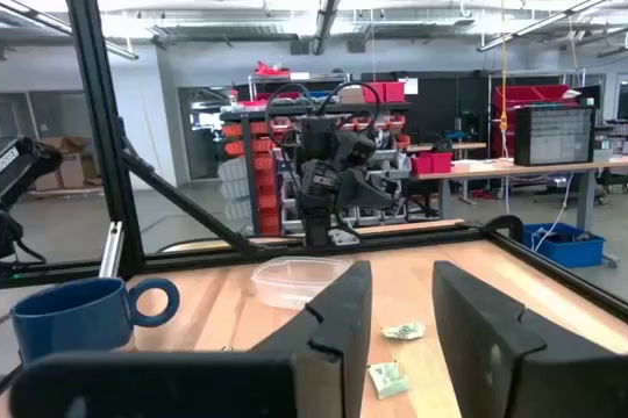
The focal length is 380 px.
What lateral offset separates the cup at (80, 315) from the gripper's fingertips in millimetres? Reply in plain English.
Maybe 311 millimetres to the left.
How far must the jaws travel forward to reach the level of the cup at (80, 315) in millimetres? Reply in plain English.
235 millimetres from the fingertips.
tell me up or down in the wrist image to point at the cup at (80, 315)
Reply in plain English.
It has to go down to point at the cup at (80, 315).
